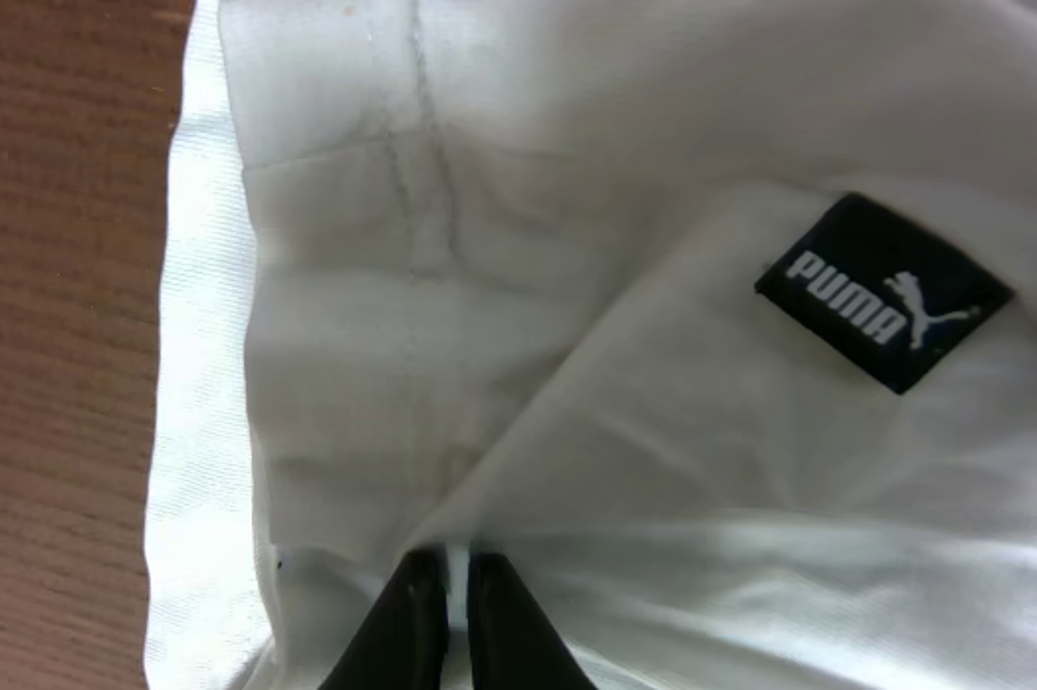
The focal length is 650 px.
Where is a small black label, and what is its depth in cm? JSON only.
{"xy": [873, 280], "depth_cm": 7.9}
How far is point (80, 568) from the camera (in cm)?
10.6
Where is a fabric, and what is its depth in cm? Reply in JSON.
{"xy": [542, 167], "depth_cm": 8.1}
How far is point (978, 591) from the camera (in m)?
0.087
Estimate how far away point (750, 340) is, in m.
0.082
